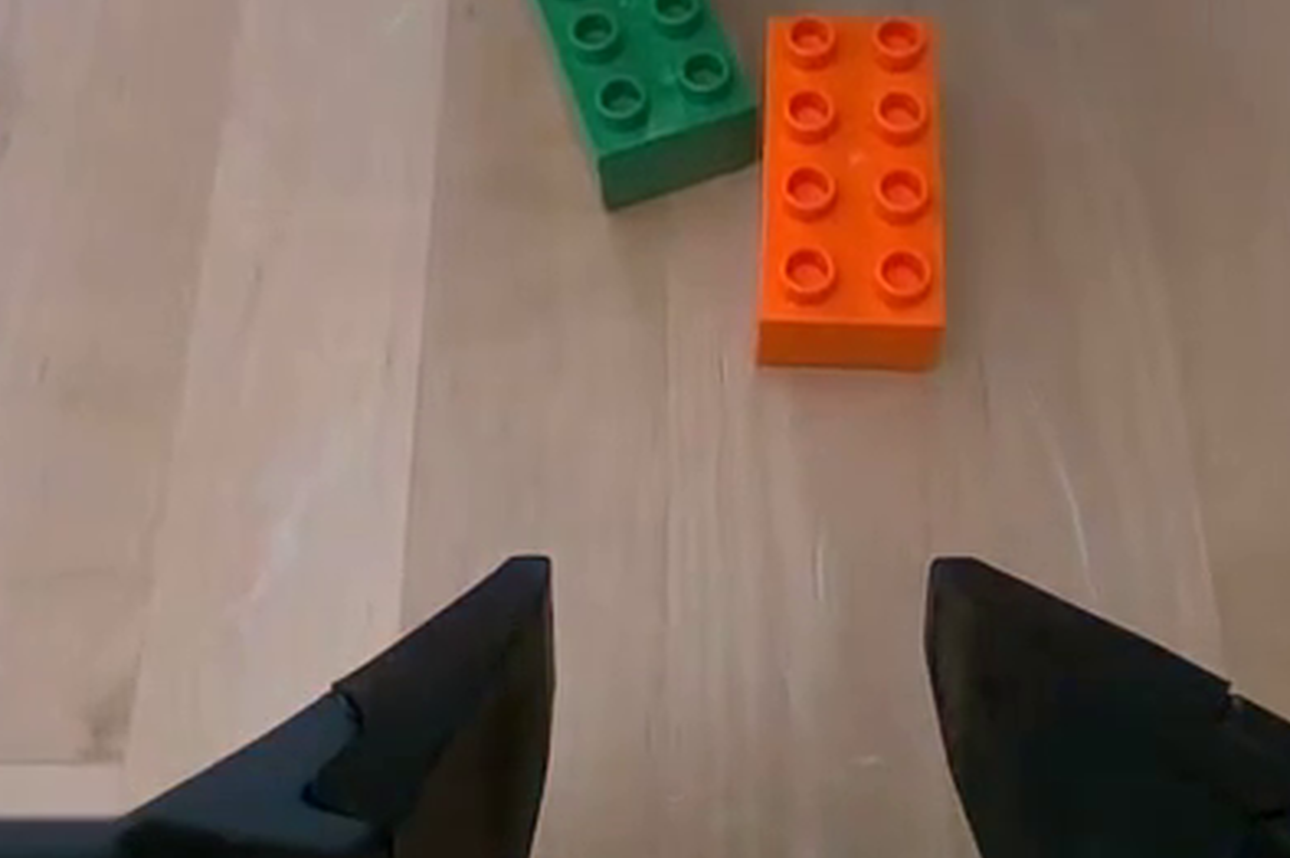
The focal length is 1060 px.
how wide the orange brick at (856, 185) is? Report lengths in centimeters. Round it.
Approx. 3 cm.
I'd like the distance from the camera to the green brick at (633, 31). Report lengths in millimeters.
Approx. 201 mm.
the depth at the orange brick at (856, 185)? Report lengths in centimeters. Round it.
Approx. 19 cm.
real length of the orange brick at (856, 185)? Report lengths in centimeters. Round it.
Approx. 7 cm.
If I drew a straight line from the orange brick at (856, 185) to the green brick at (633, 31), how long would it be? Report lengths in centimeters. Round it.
Approx. 5 cm.
